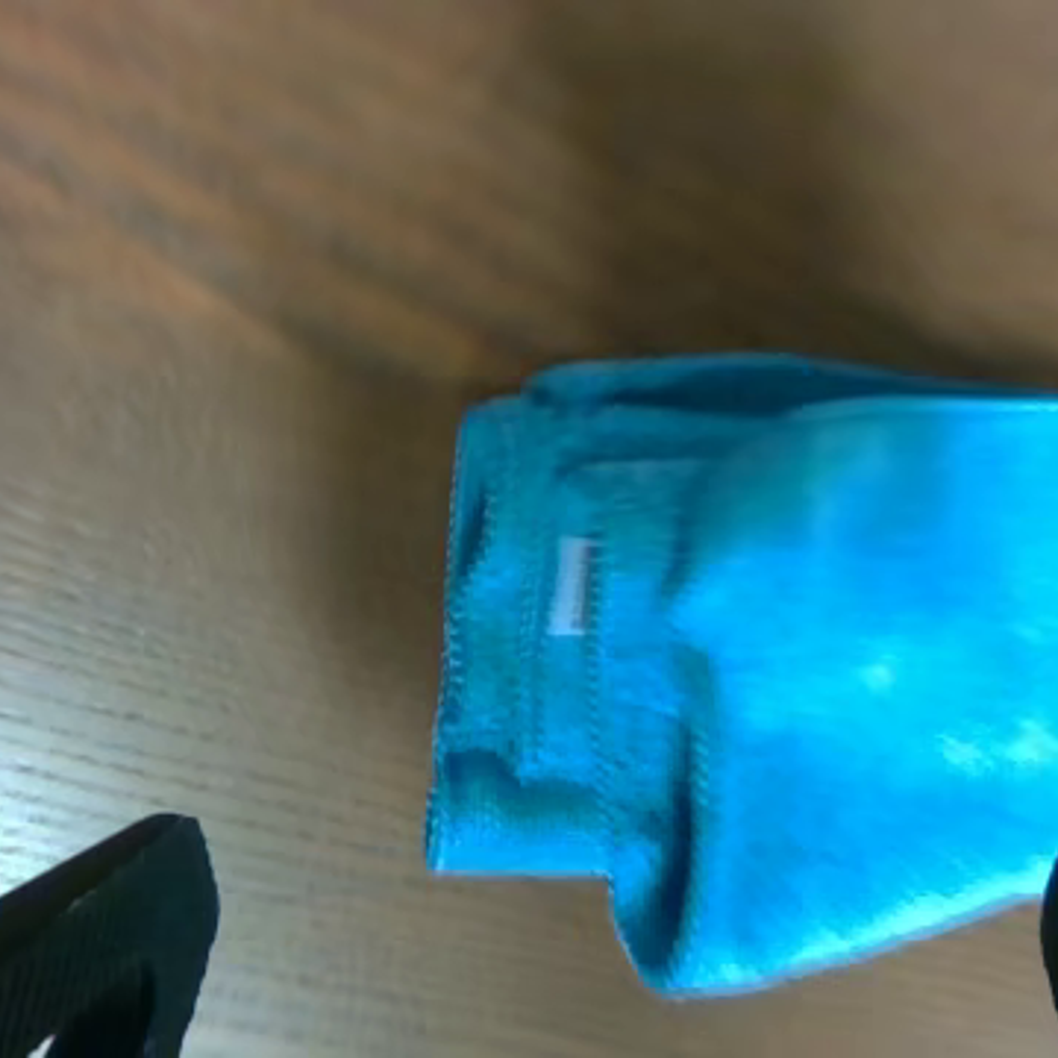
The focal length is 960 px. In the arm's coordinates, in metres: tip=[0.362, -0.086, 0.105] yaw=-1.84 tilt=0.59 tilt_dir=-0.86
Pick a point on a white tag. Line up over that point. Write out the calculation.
White tag: at (571, 548)
Spot straight below the gripper: (441, 715)
Error right in the picture: about 0.021 m
Error up in the picture: about 0.032 m
Picture right, in the arm's axes = (cos(yaw), sin(yaw)) = (cos(-1.84), sin(-1.84)) = (-0.266, -0.964)
Picture up, in the arm's axes = (-sin(yaw), cos(yaw)) = (0.964, -0.266)
Move = error right * picture right + error up * picture up = 0.021 * (-0.266, -0.964) + 0.032 * (0.964, -0.266) = (0.025, -0.029) m
New position = tip + move = (0.362, -0.086) + (0.025, -0.029) = (0.387, -0.115) m
Length of the move = sqrt(0.025^2 + (-0.029)^2) = 0.038 m
Lined up to begin with (within 0.02 m)? 0.038 >= 0.02, so no
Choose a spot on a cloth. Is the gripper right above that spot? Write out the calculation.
Cloth: at (800, 556)
Spot straight below the gripper: (441, 715)
Error right in the picture: about 0.064 m
Error up in the picture: about 0.030 m
Picture right, in the arm's axes = (cos(yaw), sin(yaw)) = (cos(-1.84), sin(-1.84)) = (-0.266, -0.964)
Picture up, in the arm's axes = (-sin(yaw), cos(yaw)) = (0.964, -0.266)
Move = error right * picture right + error up * picture up = 0.064 * (-0.266, -0.964) + 0.030 * (0.964, -0.266) = (0.012, -0.070) m
New position = tip + move = (0.362, -0.086) + (0.012, -0.070) = (0.374, -0.156) m
Length of the move = sqrt(0.012^2 + (-0.070)^2) = 0.071 m
Lined up (within 0.02 m)? 0.071 >= 0.02, so no
